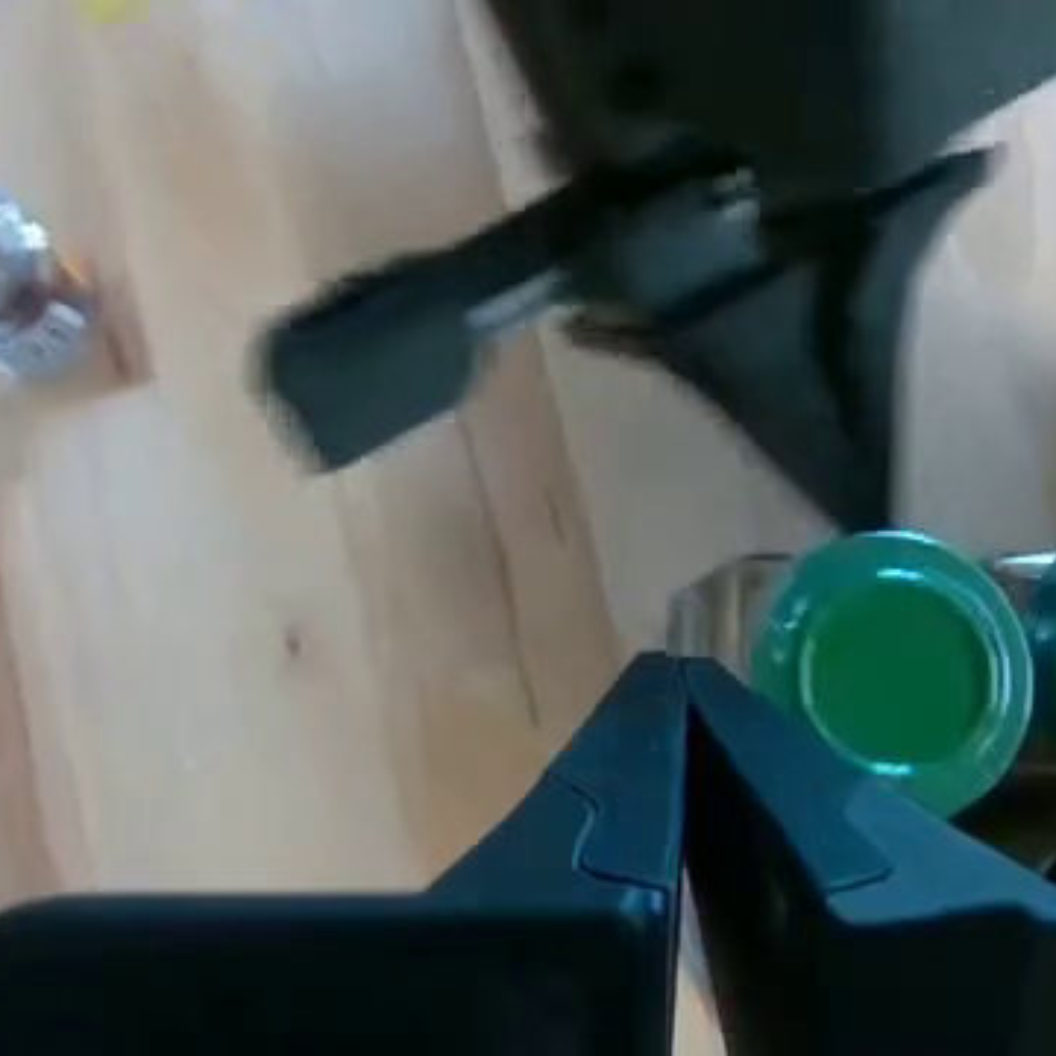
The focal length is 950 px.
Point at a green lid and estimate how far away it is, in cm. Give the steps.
Position in the image: (887, 658)
Opposite edges: (787, 580), (1024, 733)
Size in the image = sqrt((1024 - 787)^2 + (733 - 580)^2) = 282 px
True size ≈ 4.2 cm
Depth = focal length * true size / size in the image = 950 * 4.2 / 282 = 14.1 cm
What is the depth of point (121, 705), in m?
0.280
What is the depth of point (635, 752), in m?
0.079
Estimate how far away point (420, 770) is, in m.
0.283
